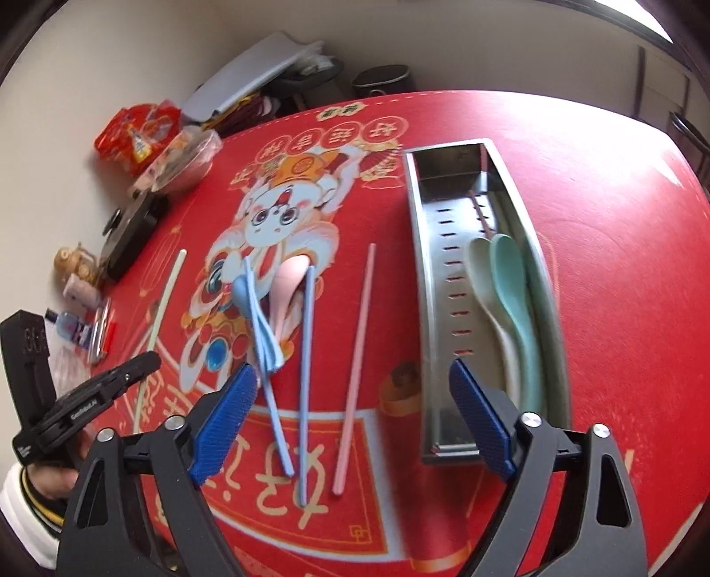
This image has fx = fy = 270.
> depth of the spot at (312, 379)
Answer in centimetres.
22.5
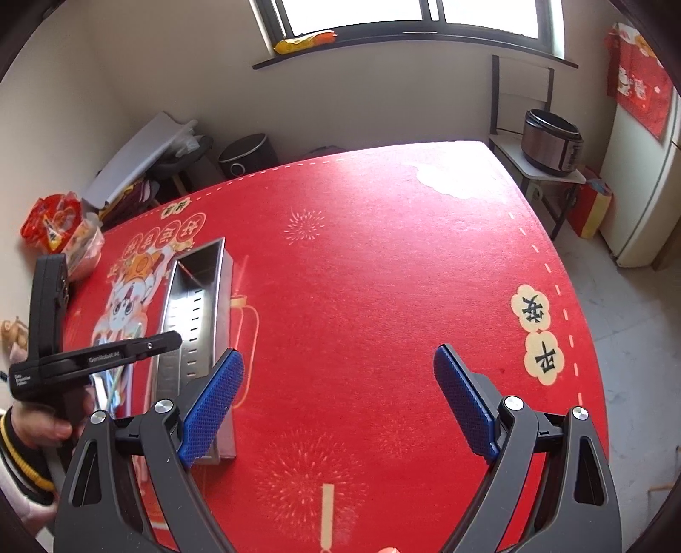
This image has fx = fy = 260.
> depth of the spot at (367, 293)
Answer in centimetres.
28.2
